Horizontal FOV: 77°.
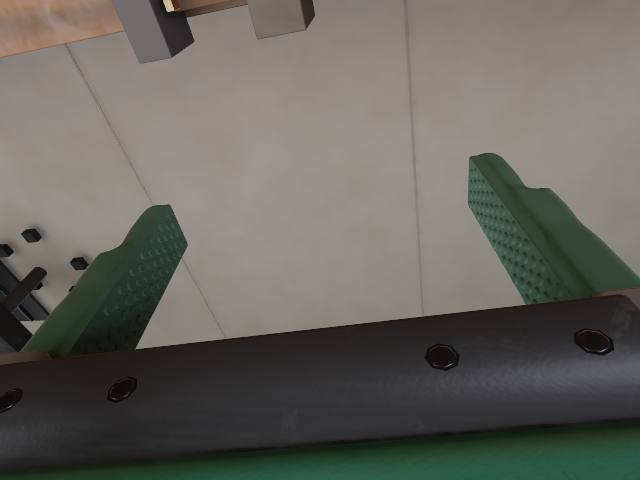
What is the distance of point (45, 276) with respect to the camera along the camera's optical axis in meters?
2.173

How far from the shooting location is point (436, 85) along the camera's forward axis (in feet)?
4.523

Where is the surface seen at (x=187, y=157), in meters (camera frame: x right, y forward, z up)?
(-0.560, 1.688, 0.349)

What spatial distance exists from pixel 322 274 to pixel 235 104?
92.4cm

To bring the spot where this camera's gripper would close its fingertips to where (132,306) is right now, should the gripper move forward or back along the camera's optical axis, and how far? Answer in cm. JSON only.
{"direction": "back", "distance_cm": 3.2}

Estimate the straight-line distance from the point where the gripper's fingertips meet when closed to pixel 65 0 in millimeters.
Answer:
658

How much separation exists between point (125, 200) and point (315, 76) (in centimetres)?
108.8

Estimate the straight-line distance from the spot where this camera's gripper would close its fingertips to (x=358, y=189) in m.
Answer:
1.553

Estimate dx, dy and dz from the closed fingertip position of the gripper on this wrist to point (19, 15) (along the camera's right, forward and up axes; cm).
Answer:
(-45.3, 45.1, 32.5)

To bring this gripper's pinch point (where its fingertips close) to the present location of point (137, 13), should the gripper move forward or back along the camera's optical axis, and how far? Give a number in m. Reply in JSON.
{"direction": "forward", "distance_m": 0.349}

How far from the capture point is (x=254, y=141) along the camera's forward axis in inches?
63.04

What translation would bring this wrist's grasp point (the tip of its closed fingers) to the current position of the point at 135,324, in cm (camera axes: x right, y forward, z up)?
(-5.5, -3.1, -3.9)

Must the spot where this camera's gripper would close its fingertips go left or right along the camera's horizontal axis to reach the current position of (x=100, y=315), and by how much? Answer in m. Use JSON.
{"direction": "left", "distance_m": 0.057}

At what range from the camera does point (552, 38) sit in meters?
1.247

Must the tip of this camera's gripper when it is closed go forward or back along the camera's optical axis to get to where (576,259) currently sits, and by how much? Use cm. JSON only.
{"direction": "back", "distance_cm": 6.5}

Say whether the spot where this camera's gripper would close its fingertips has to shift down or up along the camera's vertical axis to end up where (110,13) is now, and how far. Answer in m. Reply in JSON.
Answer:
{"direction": "up", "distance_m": 0.318}

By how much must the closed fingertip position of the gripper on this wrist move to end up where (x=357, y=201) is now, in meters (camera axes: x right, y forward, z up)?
(0.163, 1.571, 0.152)

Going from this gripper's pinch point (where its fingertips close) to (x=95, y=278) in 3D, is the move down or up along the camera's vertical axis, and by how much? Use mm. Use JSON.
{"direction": "down", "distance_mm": 25}

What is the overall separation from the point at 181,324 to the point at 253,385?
259.0 centimetres

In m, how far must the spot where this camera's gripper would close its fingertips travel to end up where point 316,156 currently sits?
1.493
